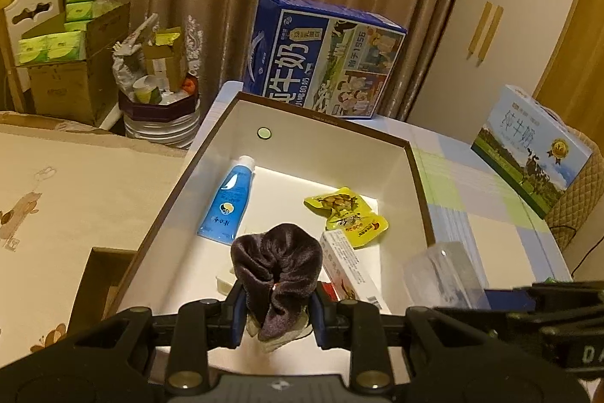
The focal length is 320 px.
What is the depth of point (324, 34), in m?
0.48
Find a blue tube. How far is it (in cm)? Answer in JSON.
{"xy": [225, 206], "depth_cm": 40.1}
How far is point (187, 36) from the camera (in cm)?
142.0
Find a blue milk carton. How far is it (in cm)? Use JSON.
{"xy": [321, 62], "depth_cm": 51.8}
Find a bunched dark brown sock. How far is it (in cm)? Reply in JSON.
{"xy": [275, 272], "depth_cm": 13.0}
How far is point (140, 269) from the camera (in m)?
0.21
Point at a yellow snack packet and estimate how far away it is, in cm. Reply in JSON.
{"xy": [345, 212], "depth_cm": 42.7}
